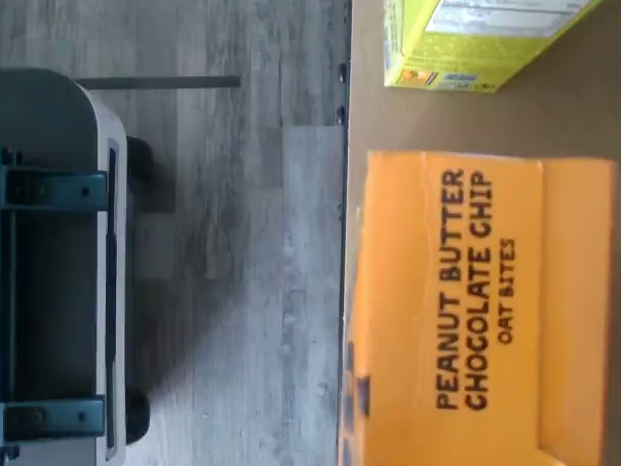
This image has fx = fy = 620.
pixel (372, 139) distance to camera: 27.1 cm
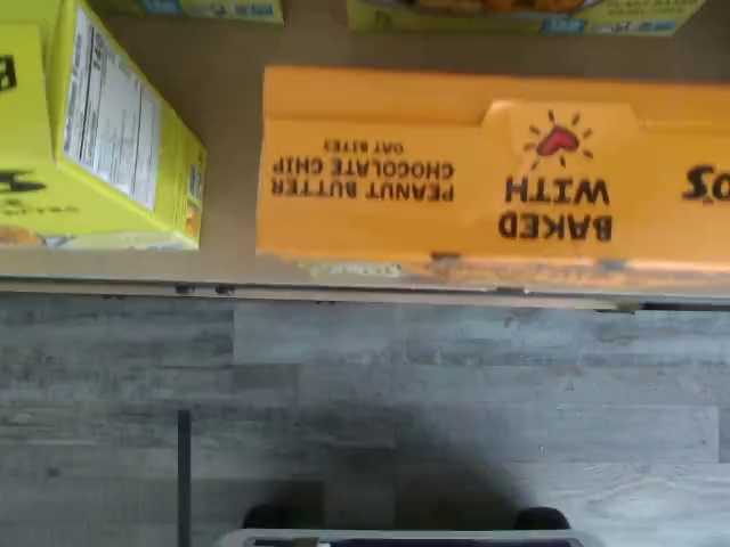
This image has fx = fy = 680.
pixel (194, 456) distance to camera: 103.9 cm
